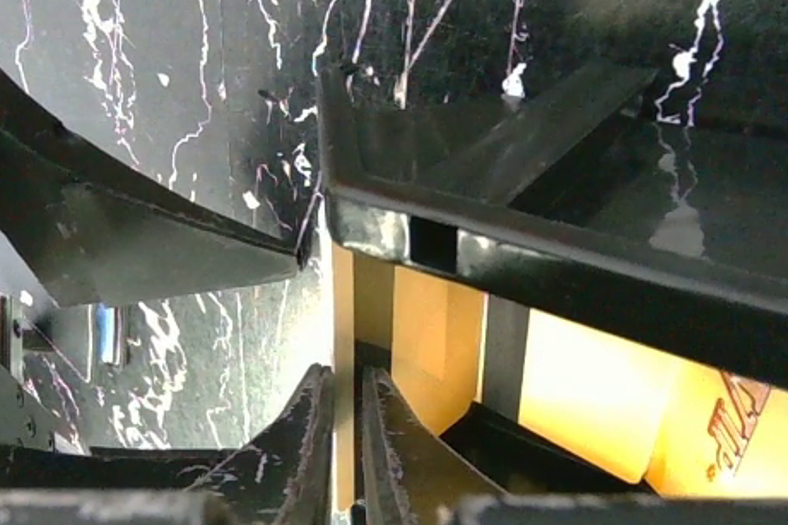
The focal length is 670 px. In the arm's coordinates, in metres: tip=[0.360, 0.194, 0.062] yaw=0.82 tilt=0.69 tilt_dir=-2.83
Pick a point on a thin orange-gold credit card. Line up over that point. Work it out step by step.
Thin orange-gold credit card: pixel (344, 330)
Going straight down, the gripper lands at: (351, 381)
Offset right in the image: about 0.003 m
Offset up in the image: about 0.018 m
Image right, in the arm's axes = (cos(yaw), sin(yaw)) = (cos(0.82), sin(0.82)) = (0.682, 0.731)
Image up, in the arm's axes = (-sin(yaw), cos(yaw)) = (-0.731, 0.682)
Move = offset right * image right + offset up * image up = 0.003 * (0.682, 0.731) + 0.018 * (-0.731, 0.682) = (-0.011, 0.014) m
Target = tip + move = (0.360, 0.194) + (-0.011, 0.014) = (0.349, 0.208) m
Length of the move = sqrt((-0.011)^2 + 0.014^2) = 0.018 m
Lined up before the move (within 0.02 m)? 0.018 < 0.02, so yes
